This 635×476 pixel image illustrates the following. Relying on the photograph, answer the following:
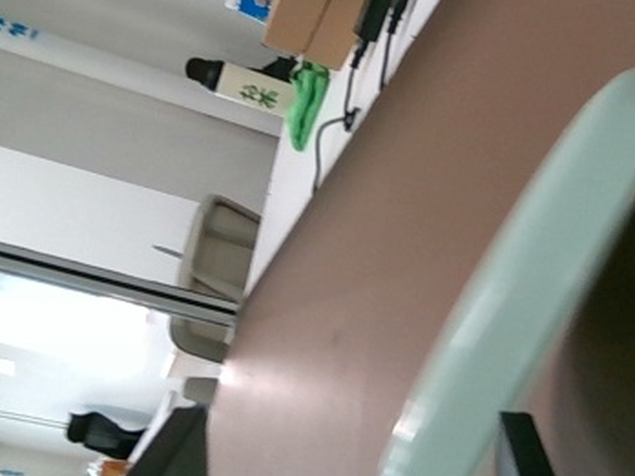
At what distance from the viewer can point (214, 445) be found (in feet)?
3.90

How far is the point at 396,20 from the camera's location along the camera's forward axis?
808mm

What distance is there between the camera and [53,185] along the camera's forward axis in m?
2.97

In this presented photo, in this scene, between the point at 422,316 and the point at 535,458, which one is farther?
the point at 422,316

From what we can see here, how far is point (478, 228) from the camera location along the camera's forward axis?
432mm

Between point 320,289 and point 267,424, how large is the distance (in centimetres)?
18.4

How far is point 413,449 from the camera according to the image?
0.697 feet

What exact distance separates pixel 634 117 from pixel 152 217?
2.92 meters

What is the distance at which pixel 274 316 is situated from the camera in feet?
3.35

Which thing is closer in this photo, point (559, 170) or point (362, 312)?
point (559, 170)

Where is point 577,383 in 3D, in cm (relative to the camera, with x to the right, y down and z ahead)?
(10.8, 6.0, 28.8)

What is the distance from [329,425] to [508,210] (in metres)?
0.30

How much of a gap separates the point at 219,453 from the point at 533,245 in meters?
0.97

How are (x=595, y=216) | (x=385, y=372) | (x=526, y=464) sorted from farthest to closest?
(x=385, y=372) > (x=595, y=216) > (x=526, y=464)

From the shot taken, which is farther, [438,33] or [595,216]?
[438,33]

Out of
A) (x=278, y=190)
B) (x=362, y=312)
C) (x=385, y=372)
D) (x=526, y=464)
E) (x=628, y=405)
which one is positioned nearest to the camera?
(x=526, y=464)

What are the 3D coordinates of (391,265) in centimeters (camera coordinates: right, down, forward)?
(6.1, 2.2, 57.8)

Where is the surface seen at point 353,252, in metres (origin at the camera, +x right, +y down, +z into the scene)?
(0.037, 0.014, 0.707)

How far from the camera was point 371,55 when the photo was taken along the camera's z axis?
3.199ft

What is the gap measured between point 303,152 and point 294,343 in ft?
1.65

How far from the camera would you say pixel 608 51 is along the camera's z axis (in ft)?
1.10

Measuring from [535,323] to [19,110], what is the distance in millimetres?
3039

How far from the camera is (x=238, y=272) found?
1661mm
